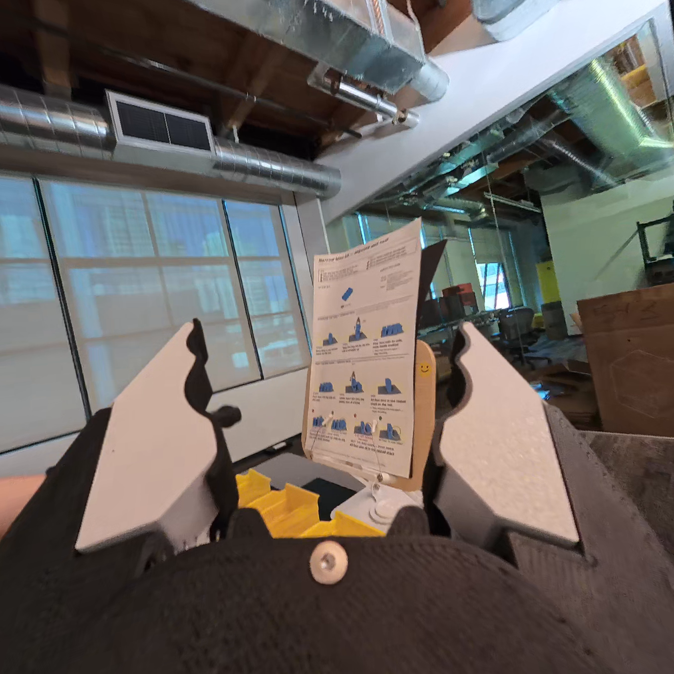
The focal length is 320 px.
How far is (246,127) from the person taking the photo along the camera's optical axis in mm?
3367

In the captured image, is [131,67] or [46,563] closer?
[46,563]

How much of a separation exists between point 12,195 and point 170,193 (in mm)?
1173

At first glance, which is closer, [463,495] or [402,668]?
[402,668]

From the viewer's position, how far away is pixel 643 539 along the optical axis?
0.057 m

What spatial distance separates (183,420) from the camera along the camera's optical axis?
8.0 centimetres

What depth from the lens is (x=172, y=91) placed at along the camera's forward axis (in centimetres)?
278.6

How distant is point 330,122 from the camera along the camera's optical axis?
2962 mm

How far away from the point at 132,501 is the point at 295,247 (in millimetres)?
4109

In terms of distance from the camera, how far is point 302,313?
3997mm

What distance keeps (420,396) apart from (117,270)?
322.3 cm

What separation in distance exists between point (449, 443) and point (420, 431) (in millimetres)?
439

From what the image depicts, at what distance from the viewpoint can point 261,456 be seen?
3.230 m

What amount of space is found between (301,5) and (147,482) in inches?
91.24

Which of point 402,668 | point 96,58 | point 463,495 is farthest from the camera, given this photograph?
point 96,58

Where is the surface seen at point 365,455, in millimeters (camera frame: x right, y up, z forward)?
(49, -205, 553)

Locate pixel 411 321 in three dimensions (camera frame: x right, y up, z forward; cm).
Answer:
(12.4, 2.4, 53.6)

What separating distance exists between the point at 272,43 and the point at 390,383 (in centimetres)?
275.2

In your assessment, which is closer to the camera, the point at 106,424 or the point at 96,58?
the point at 106,424

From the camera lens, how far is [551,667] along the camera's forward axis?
0.040 m

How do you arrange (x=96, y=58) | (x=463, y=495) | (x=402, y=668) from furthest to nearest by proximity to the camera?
(x=96, y=58)
(x=463, y=495)
(x=402, y=668)

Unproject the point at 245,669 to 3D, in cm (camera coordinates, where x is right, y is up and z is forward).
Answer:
(-1.1, -4.2, 4.0)

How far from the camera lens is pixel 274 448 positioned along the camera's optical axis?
3.339m
